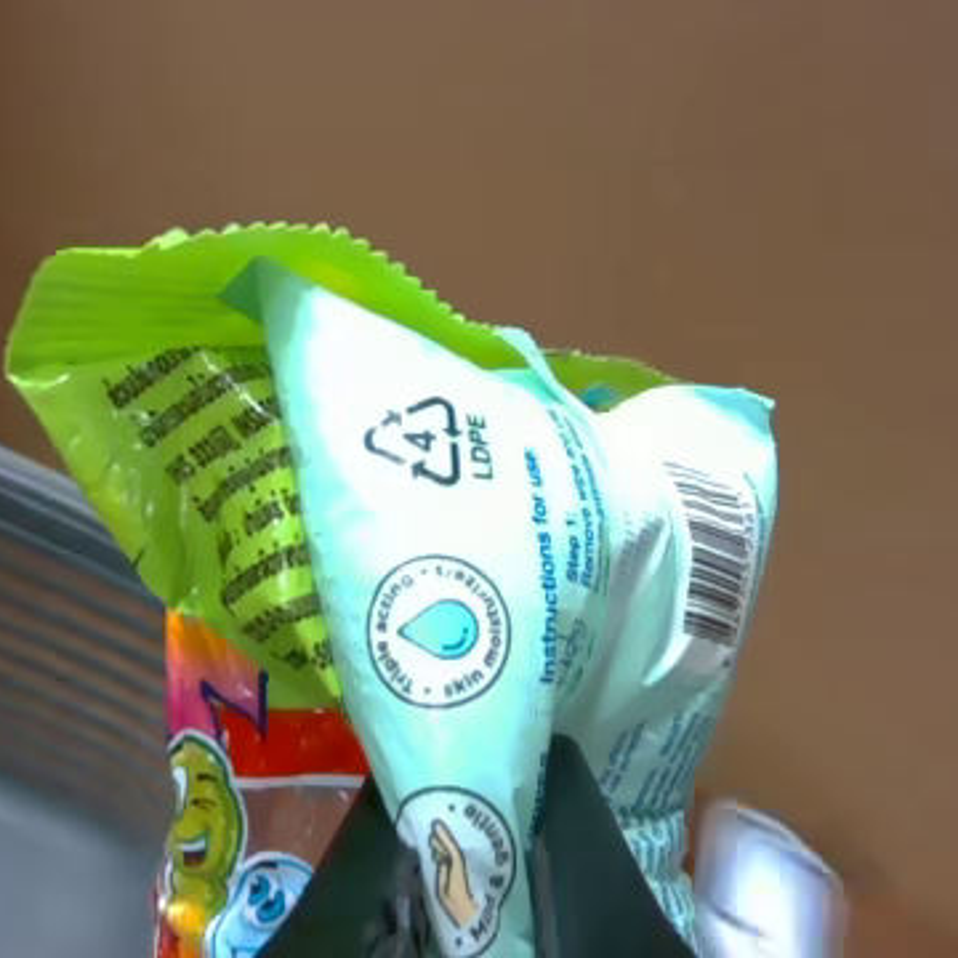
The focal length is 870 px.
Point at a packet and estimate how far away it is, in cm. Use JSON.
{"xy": [448, 509], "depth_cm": 8.3}
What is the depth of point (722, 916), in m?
0.648
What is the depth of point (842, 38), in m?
0.423
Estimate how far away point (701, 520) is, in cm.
11.3
